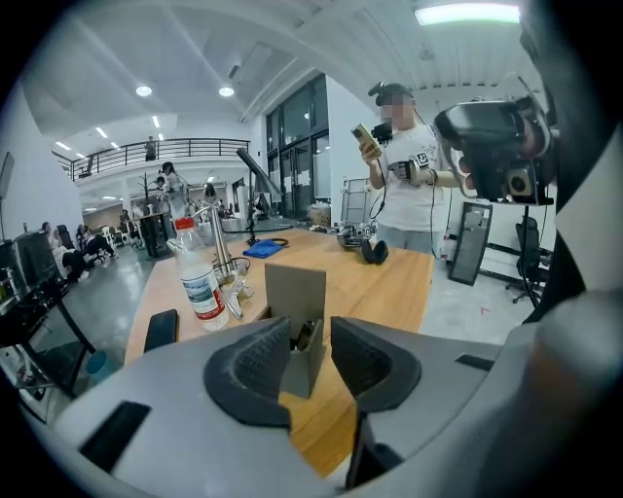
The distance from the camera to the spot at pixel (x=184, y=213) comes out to 2.0 meters.
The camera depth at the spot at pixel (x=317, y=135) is 3.5 meters.
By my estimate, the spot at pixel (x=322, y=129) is 3.2 meters from the camera.
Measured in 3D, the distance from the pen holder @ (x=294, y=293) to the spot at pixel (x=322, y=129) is 4.4 meters.
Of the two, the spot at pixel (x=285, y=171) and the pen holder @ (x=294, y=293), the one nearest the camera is the pen holder @ (x=294, y=293).
